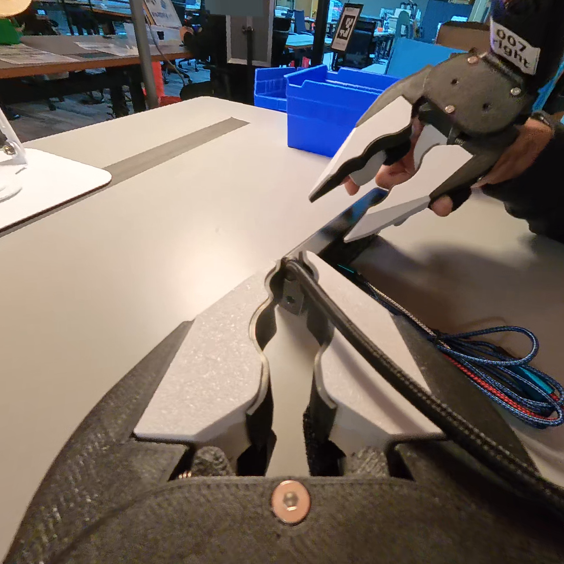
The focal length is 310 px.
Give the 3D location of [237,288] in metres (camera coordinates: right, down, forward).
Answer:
(-0.016, 0.003, 0.110)

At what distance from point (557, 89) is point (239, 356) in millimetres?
1306

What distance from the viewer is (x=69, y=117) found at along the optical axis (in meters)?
3.261

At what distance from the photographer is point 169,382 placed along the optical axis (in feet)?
0.247

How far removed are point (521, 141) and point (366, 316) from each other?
0.905 ft

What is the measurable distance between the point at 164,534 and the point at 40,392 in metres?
0.187

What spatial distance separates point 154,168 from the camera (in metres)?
0.432

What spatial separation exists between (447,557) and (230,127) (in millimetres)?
661

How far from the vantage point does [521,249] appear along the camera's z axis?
1.171 feet

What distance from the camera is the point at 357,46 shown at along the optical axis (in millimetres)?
4311

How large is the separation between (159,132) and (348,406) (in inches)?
23.37

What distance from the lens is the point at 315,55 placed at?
55.68 inches

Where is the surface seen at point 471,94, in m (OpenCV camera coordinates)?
(0.134, -0.132, 0.223)

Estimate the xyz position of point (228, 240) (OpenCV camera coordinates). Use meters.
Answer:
(-0.054, -0.041, 0.319)

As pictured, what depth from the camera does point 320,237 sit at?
9.77 inches

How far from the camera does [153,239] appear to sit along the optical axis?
30.9 cm

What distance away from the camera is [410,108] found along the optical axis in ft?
0.778

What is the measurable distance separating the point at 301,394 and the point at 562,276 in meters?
0.319
